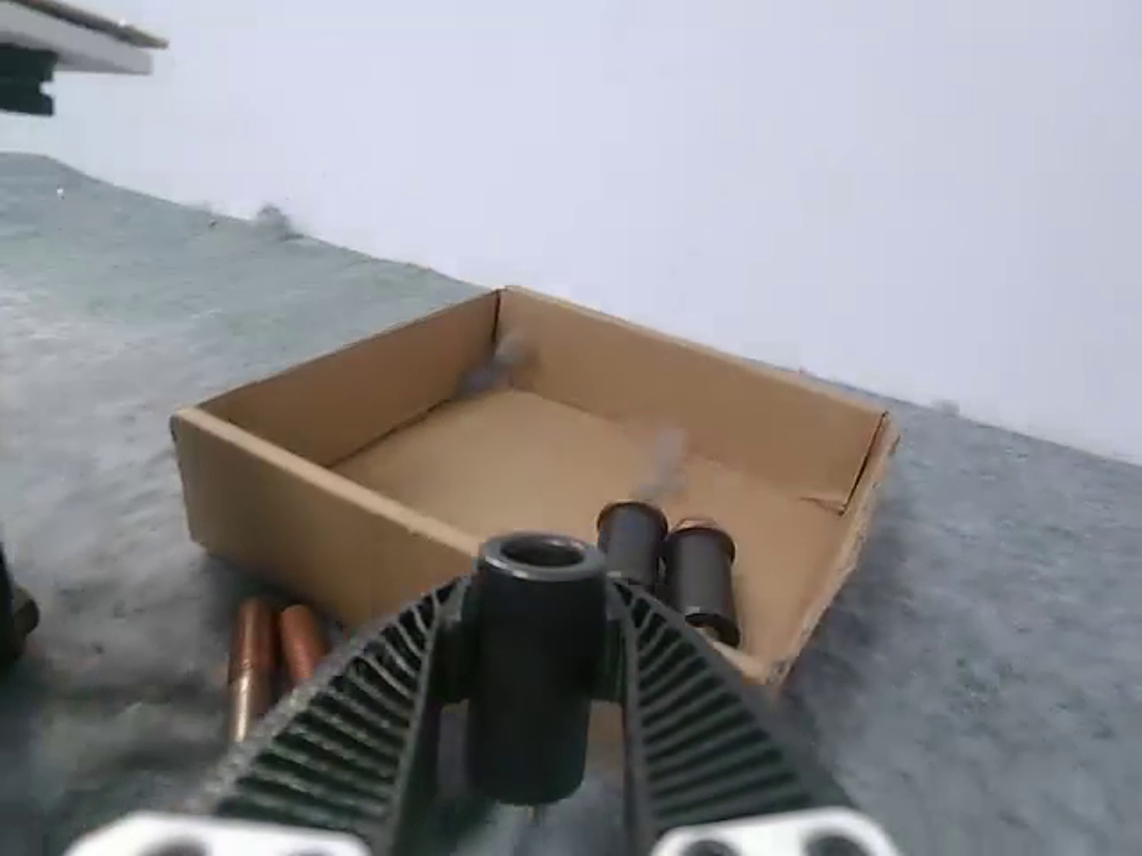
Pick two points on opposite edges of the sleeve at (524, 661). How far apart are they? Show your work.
True size ~ 3.8 cm
Endpoints: (511, 803), (536, 533)
Size in the image = sqrt((536 - 511)**2 + (803 - 533)**2) = 271 px
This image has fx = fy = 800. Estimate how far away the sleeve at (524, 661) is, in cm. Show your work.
Distance = focal length * true size / size in the image = 800 * 3.8 / 271 = 11.2 cm
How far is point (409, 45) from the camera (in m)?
0.426
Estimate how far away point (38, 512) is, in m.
0.224
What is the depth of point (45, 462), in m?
0.246
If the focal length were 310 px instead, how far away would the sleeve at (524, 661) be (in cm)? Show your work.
Distance = focal length * true size / size in the image = 310 * 3.8 / 271 = 4.3 cm
